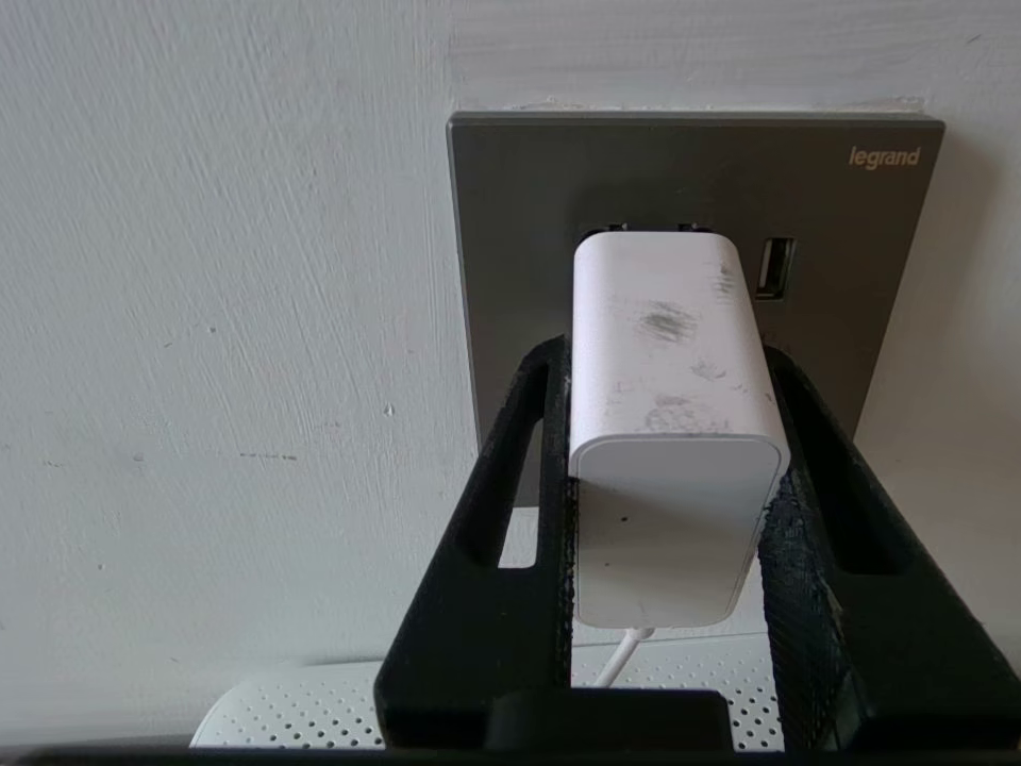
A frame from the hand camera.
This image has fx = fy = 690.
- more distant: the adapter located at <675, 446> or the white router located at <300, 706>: white router
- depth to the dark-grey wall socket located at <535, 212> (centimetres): 12.5
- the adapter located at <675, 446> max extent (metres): 0.072
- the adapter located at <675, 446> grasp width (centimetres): 3.0
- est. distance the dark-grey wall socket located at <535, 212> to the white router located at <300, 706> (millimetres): 161
